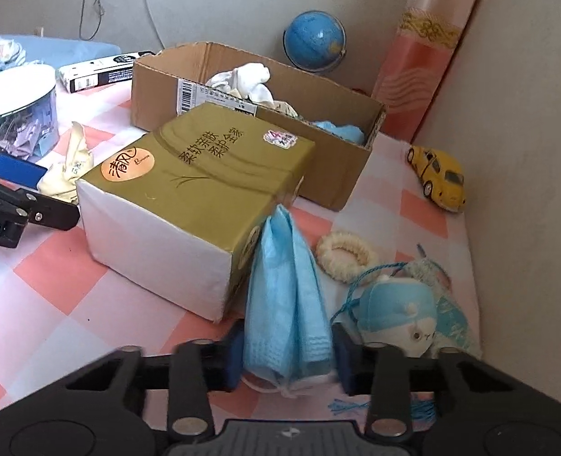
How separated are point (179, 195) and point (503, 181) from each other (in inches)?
11.88

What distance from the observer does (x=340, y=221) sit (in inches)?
10.80

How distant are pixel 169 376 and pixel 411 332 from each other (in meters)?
0.128

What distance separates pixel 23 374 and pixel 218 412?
10.5cm

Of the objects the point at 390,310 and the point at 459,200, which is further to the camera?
the point at 459,200

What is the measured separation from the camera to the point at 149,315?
17.1 centimetres

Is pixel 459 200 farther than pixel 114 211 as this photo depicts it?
Yes

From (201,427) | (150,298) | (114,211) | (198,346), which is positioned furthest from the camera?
(150,298)

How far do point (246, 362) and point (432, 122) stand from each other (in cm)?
75.5

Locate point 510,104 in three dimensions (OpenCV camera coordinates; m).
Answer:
(0.271, -0.154, 0.314)

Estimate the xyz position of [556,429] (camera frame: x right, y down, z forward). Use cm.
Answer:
(5.4, 3.8, 4.0)

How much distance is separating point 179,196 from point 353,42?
1181mm

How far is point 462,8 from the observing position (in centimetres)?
58.9

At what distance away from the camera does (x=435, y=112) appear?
0.694m

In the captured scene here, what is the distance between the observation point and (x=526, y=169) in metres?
0.247

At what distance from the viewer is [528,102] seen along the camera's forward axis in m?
0.271

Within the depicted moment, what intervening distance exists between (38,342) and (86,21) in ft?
5.966

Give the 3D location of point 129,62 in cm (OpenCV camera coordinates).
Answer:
(-21.8, -24.2, 41.2)

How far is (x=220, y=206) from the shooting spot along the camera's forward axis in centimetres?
15.9

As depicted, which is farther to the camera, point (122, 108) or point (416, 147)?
point (416, 147)

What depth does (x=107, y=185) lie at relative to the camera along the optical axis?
0.153m

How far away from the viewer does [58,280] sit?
0.169m

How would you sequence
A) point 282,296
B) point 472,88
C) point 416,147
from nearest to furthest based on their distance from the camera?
point 282,296, point 416,147, point 472,88
